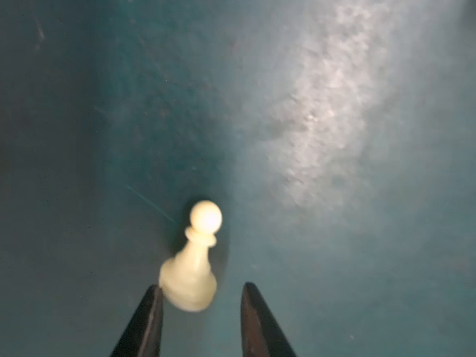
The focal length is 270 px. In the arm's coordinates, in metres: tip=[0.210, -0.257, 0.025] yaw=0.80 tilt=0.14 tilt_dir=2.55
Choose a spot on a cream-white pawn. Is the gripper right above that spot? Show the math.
Cream-white pawn: at (187, 281)
Spot straight below the gripper: (202, 295)
Offset right in the image ≈ -0.006 m
Offset up in the image ≈ 0.006 m
Image right, in the arm's axes = (cos(yaw), sin(yaw)) = (cos(0.80), sin(0.80)) = (0.697, 0.717)
Image up, in the arm's axes = (-sin(yaw), cos(yaw)) = (-0.717, 0.697)
Move = offset right * image right + offset up * image up = -0.006 * (0.697, 0.717) + 0.006 * (-0.717, 0.697) = (-0.008, 0.000) m
New position = tip + move = (0.210, -0.257) + (-0.008, 0.000) = (0.202, -0.257) m
Length of the move = sqrt((-0.008)^2 + 0.000^2) = 0.008 m
Lined up (within 0.02 m)? 0.008 < 0.02, so yes
